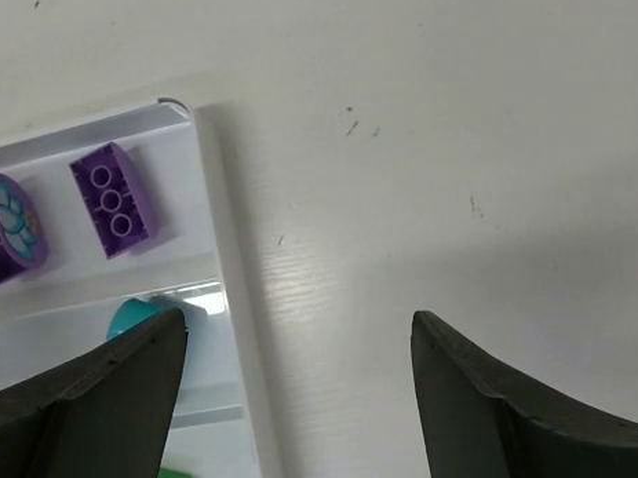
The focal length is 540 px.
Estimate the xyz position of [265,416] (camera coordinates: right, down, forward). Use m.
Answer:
(-0.031, 0.104, 0.313)

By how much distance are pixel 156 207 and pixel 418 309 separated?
0.173 metres

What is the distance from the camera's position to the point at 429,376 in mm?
123

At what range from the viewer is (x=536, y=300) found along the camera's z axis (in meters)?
0.309

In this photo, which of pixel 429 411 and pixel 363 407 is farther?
pixel 363 407

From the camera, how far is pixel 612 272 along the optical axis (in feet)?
0.995

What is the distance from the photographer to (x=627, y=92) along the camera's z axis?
0.306m

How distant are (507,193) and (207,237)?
0.181 m

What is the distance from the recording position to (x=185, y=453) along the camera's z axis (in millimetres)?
330

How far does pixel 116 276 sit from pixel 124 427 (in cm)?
25.4

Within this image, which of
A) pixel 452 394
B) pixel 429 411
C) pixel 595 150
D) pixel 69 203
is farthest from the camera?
pixel 69 203

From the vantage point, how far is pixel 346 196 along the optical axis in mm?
326

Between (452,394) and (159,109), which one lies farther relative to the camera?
(159,109)

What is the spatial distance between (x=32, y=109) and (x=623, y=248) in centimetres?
37.7

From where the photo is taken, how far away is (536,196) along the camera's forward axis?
31.1 centimetres

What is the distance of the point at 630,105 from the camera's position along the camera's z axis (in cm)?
30.6

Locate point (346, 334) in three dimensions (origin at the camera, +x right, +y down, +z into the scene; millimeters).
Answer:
(16, 57, 323)

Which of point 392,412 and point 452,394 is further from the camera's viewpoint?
point 392,412

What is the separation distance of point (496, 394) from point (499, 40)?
0.280 m

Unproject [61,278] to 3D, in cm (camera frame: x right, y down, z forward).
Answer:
(-16.6, 2.6, 34.6)

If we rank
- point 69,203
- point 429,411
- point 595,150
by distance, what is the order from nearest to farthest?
1. point 429,411
2. point 595,150
3. point 69,203

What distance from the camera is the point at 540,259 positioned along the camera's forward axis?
309 mm

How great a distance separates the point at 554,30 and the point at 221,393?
0.954 feet
